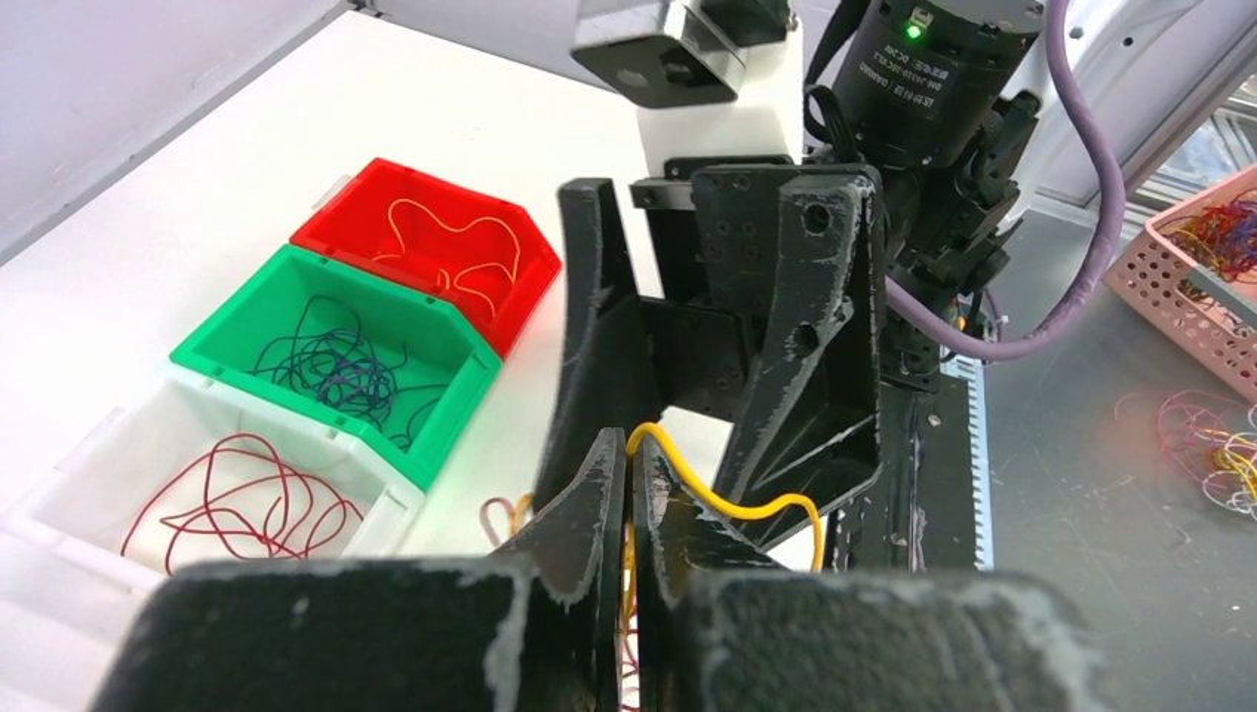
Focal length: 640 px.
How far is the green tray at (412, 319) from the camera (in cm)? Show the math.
Real span ≈ 18.3 cm
Edges: (235, 293), (471, 415)
Span in the image = √((471 − 235)² + (415 − 293)²) = 266 px
Distance from the camera = focal length × real span ÷ span in the image = 640 × 18.3 ÷ 266 = 44.0 cm
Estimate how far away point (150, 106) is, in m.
0.630
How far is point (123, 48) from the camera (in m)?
0.587
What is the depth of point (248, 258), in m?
0.562
